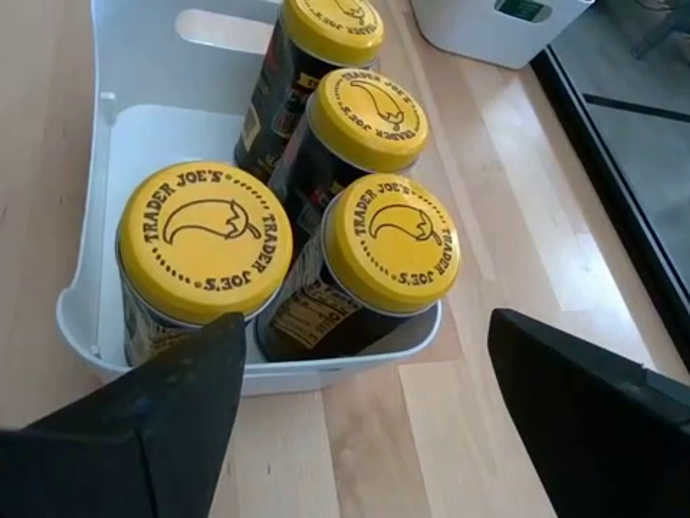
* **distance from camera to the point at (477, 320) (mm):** 302
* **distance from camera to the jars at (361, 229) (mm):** 150
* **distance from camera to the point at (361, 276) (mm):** 146
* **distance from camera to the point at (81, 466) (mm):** 40
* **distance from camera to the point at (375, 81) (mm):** 191
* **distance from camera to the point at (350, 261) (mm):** 146
